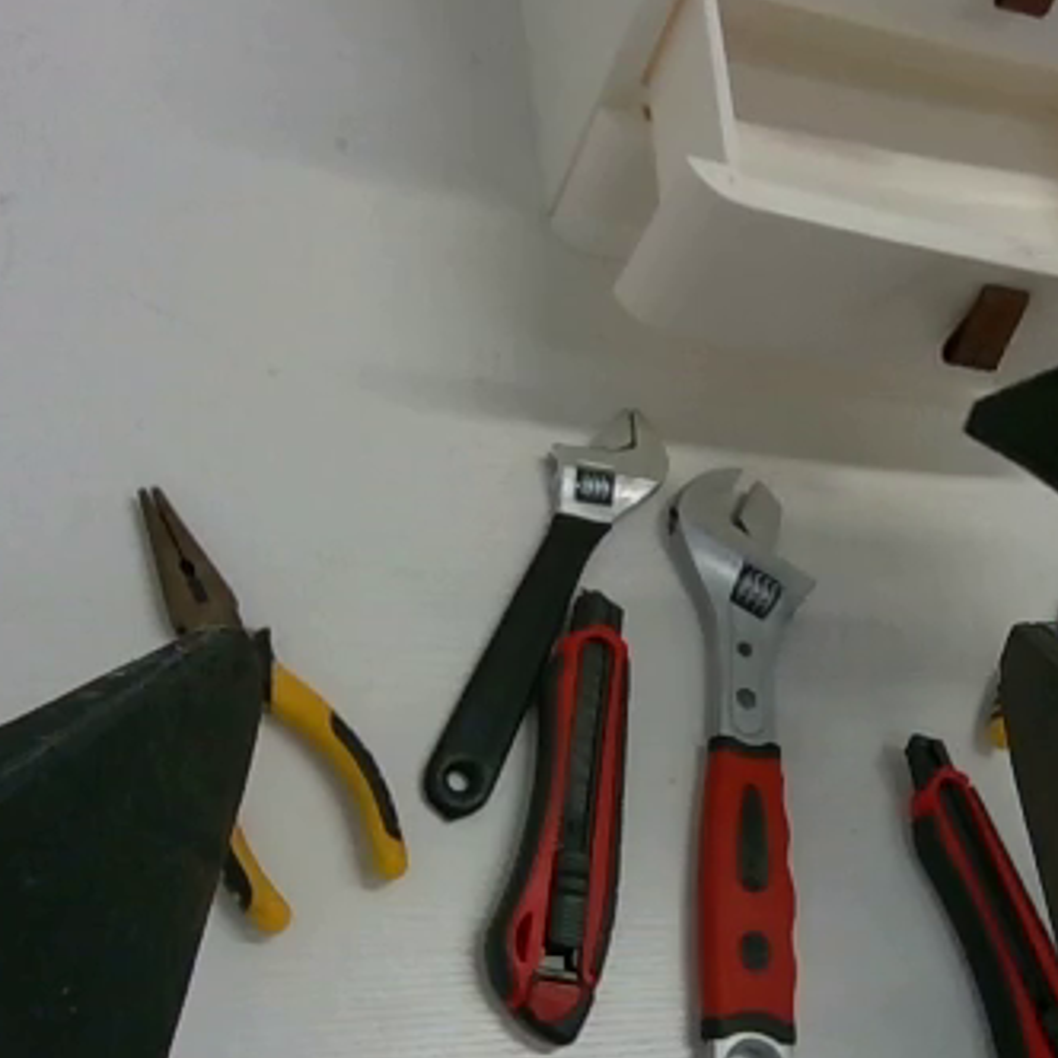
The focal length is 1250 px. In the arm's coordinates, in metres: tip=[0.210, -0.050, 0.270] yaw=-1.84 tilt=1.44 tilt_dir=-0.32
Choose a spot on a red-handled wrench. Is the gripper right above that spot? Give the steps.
Red-handled wrench: at (724, 536)
Going straight down, the gripper lands at: (330, 1020)
Gap right in the picture ≈ 0.131 m
Gap up in the picture ≈ 0.191 m
Picture right, in the arm's axes = (cos(yaw), sin(yaw)) = (cos(-1.84), sin(-1.84)) = (-0.266, -0.964)
Picture up, in the arm's axes = (-sin(yaw), cos(yaw)) = (0.964, -0.266)
Move = gap right × picture right + gap up × picture up = 0.131 × (-0.266, -0.964) + 0.191 × (0.964, -0.266) = (0.149, -0.177) m
Target = tip + move = (0.210, -0.050) + (0.149, -0.177) = (0.359, -0.227) m
Distance to move = √(0.149² + (-0.177)²) = 0.231 m
Lined up (within 0.02 m)? 0.231 ≥ 0.02, so no
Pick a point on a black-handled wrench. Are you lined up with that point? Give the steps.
Black-handled wrench: at (613, 473)
Going straight down, the gripper lands at: (330, 1020)
Gap right in the picture ≈ 0.084 m
Gap up in the picture ≈ 0.213 m
Picture right, in the arm's axes = (cos(yaw), sin(yaw)) = (cos(-1.84), sin(-1.84)) = (-0.266, -0.964)
Picture up, in the arm's axes = (-sin(yaw), cos(yaw)) = (0.964, -0.266)
Move = gap right × picture right + gap up × picture up = 0.084 × (-0.266, -0.964) + 0.213 × (0.964, -0.266) = (0.183, -0.138) m
Target = tip + move = (0.210, -0.050) + (0.183, -0.138) = (0.393, -0.188) m
Distance to move = √(0.183² + (-0.138)²) = 0.229 m
Lined up (within 0.02 m)? 0.229 ≥ 0.02, so no
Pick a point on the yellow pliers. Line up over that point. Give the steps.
Yellow pliers: at (202, 600)
Going straight down, the gripper lands at: (330, 1020)
Gap right in the picture ≈ -0.061 m
Gap up in the picture ≈ 0.130 m
Picture right, in the arm's axes = (cos(yaw), sin(yaw)) = (cos(-1.84), sin(-1.84)) = (-0.266, -0.964)
Picture up, in the arm's axes = (-sin(yaw), cos(yaw)) = (0.964, -0.266)
Move = gap right × picture right + gap up × picture up = -0.061 × (-0.266, -0.964) + 0.130 × (0.964, -0.266) = (0.142, 0.024) m
Target = tip + move = (0.210, -0.050) + (0.142, 0.024) = (0.352, -0.026) m
Distance to move = √(0.142² + 0.024²) = 0.144 m
Lined up before the move (within 0.02 m)? 0.144 ≥ 0.02, so no
